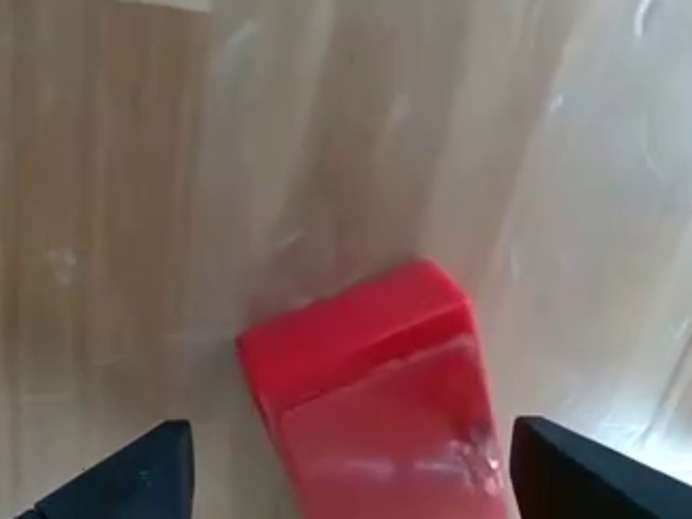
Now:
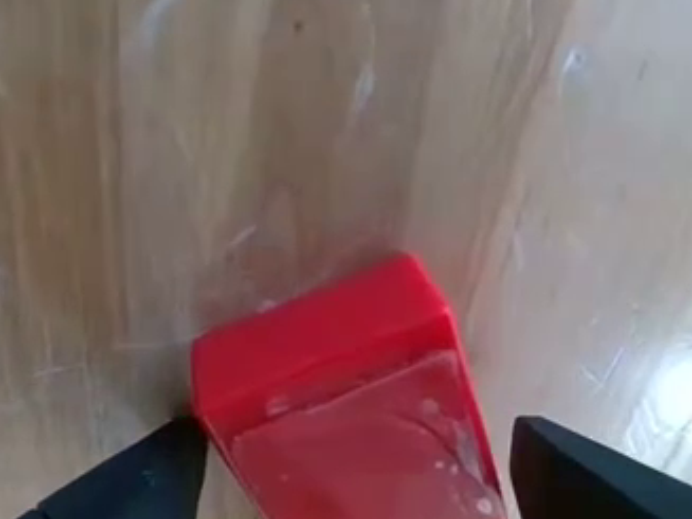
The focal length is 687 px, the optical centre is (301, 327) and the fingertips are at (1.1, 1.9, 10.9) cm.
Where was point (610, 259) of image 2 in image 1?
[588, 271]
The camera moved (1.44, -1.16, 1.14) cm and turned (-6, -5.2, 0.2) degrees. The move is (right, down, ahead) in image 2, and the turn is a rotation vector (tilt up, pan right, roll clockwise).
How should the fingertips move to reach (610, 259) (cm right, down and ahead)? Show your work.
Same point in image 1: (588, 271)
Lens distortion: small
Without the rotation = (588, 271) rotated by (6, 5.2, -0.2) degrees = (669, 192)
Shift in y = 192 - 259 = -67 px
Pixels from centre = 192 - 327 = -135 px
Depth = (focal length * move down - pixels from centre * move ahead) / shift = (687 * (-1.16) - (-135) * 1.14) / (-67) = (-796.92 - (-153.9)) / (-67) = -643.02 / (-67) = 9.6 cm
Right of the camera = (x - centre x) * depth / focal length = (610 - 301) * 9.6 / 687 = 4.3 cm
Down from the camera = (y - centre y) * depth / focal length = (259 - 327) * 9.6 / 687 = -1.0 cm
From the fingertips = (right, down, depth) - fingertips = (4.3, -1.0, 9.6) - (1.1, 1.9, 10.9) = (3.2, -2.9, -1.3) cm
Between the fingers? no
